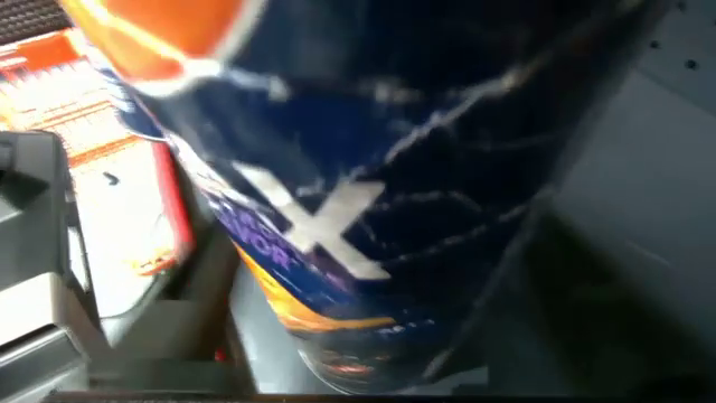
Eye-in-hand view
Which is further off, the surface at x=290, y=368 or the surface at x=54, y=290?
the surface at x=54, y=290
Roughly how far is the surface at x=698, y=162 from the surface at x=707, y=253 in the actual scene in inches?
2.4 inches
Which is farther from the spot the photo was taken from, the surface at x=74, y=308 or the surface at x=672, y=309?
the surface at x=74, y=308
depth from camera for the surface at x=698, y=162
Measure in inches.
8.2 inches
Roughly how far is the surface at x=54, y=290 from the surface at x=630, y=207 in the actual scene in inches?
15.6 inches
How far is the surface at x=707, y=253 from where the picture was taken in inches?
7.0 inches
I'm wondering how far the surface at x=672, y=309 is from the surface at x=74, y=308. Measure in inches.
15.4 inches
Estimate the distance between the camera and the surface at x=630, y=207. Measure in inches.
7.7 inches
